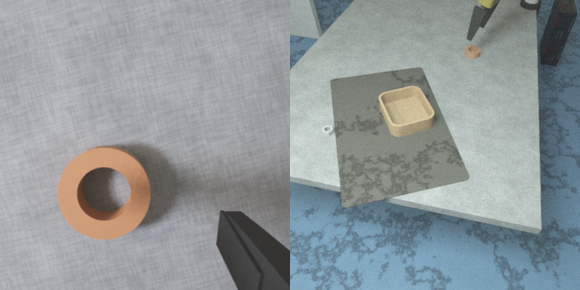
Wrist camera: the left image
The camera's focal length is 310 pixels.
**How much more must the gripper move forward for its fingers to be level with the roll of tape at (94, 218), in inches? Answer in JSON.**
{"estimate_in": 2}

